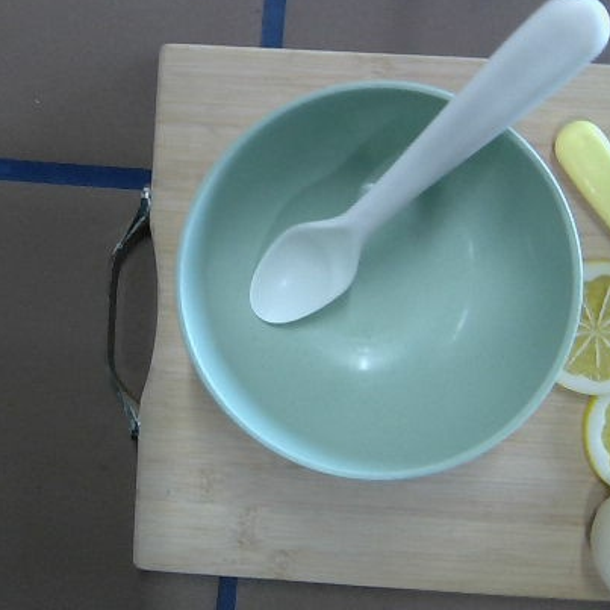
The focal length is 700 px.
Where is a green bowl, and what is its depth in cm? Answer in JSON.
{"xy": [427, 364], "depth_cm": 27.8}
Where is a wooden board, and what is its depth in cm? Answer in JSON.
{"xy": [495, 525], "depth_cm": 31.7}
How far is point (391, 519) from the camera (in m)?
0.32
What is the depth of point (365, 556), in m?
0.32
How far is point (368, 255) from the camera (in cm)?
29.0
